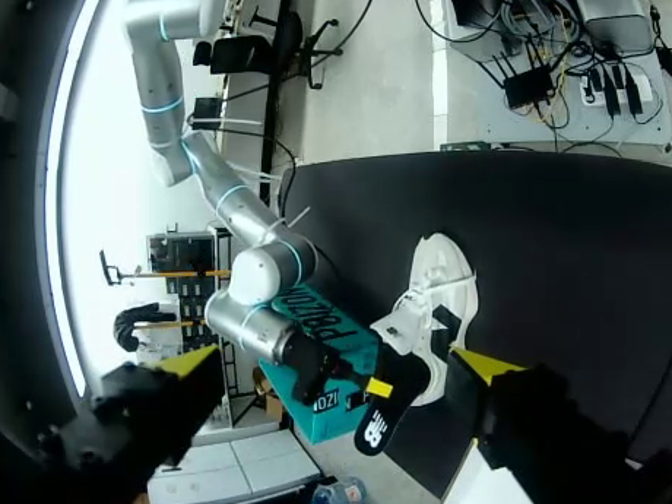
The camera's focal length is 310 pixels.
<question>Next, the distance between the spot at pixel [382, 199] and the spot at pixel [107, 117].
A: 6.13 m
B: 1.69 m
C: 3.22 m</question>
<answer>C</answer>
<question>Of the spot at pixel [425, 111] and the spot at pixel [82, 233], which lies nearer to the camera?
A: the spot at pixel [425, 111]
B: the spot at pixel [82, 233]</question>
<answer>A</answer>
<question>Find the depth of the spot at pixel [107, 117].
A: 2.30 m
B: 1.32 m</question>
<answer>A</answer>
